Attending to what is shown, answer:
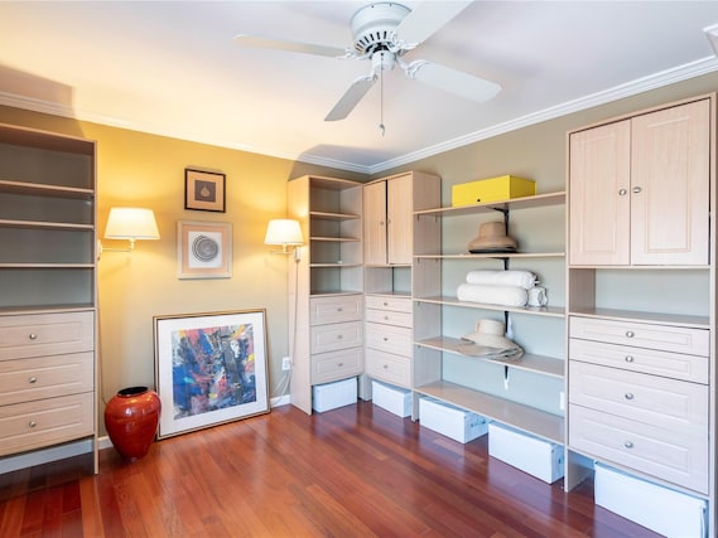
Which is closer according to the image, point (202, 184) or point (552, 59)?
point (552, 59)

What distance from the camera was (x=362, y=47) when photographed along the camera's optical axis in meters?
1.60

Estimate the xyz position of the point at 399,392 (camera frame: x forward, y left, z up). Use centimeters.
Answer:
(353, -36, -112)

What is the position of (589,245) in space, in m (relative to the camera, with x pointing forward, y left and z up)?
(2.28, -1.32, 0.14)

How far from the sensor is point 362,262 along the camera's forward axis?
382cm

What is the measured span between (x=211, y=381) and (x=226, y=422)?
38 cm

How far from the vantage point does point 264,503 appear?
2.22m

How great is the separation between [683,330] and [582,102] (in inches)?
61.5

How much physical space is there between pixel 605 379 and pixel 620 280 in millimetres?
672

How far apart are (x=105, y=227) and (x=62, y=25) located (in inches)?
55.8

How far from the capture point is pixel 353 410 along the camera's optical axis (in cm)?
364

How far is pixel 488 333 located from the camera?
293 centimetres

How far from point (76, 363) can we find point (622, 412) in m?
3.20

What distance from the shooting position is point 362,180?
14.3 ft

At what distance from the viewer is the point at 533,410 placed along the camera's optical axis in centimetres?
290

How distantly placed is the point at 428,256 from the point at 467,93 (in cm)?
167

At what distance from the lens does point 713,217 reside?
6.10 ft

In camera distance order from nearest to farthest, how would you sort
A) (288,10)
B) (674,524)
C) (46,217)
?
1. (288,10)
2. (674,524)
3. (46,217)

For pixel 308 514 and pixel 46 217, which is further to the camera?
pixel 46 217

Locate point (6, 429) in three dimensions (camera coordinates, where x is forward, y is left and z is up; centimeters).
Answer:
(218, 204, -93)

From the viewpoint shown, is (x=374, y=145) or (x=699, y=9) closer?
(x=699, y=9)

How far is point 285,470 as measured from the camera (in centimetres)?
256

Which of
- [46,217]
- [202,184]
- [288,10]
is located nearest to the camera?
[288,10]
